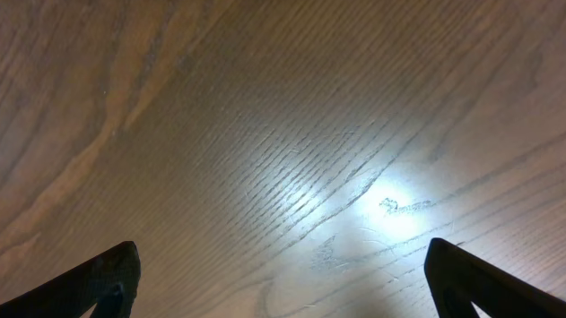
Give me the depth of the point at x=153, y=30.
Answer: 18.8 centimetres
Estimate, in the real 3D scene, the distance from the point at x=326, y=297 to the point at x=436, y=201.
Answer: 13.7 centimetres
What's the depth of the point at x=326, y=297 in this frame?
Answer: 28.0 centimetres
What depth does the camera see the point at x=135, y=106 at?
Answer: 20.8 centimetres
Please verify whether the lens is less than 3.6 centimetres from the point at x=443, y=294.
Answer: no
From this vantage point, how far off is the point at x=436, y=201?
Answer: 23.3 centimetres
